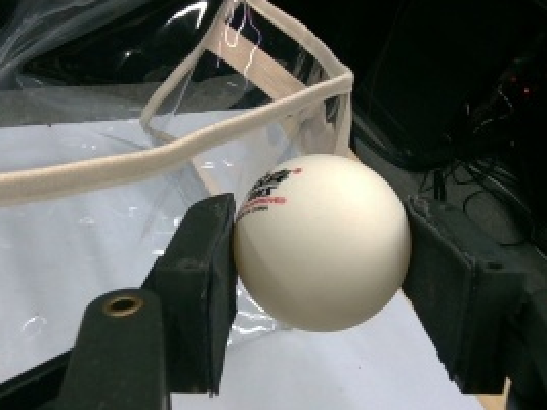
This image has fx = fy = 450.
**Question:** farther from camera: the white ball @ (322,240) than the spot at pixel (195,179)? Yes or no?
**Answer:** no

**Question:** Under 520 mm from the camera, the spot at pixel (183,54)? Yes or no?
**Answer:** yes

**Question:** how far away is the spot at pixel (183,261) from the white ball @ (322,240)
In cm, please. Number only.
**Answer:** 2.7

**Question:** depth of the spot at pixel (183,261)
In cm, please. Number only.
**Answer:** 7.4

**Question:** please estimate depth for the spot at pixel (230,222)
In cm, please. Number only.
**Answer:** 9.6

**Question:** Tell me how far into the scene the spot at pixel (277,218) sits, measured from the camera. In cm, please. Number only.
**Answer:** 8.9

